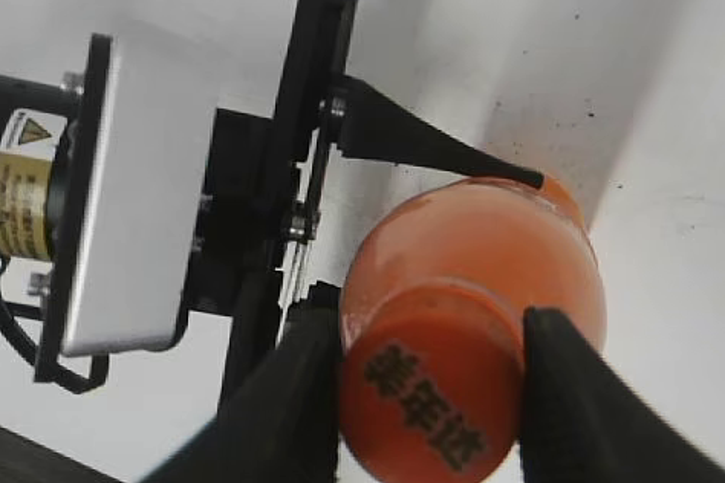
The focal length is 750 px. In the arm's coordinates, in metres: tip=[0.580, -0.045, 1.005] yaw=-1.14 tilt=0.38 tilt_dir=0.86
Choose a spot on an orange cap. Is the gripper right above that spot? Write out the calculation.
Orange cap: at (430, 401)
Where the gripper would land: (433, 369)
Error right in the picture ~ 0.001 m
Error up in the picture ~ -0.003 m
Picture right, in the arm's axes = (cos(yaw), sin(yaw)) = (cos(-1.14), sin(-1.14)) = (0.418, -0.909)
Picture up, in the arm's axes = (-sin(yaw), cos(yaw)) = (0.909, 0.418)
Move = error right * picture right + error up * picture up = 0.001 * (0.418, -0.909) + (-0.003) * (0.909, 0.418) = (-0.002, -0.002) m
Target = tip + move = (0.580, -0.045) + (-0.002, -0.002) = (0.578, -0.047) m
Length of the move = sqrt((-0.002)**2 + (-0.002)**2) = 0.003 m
Lined up (within 0.02 m)? 0.003 < 0.02, so yes
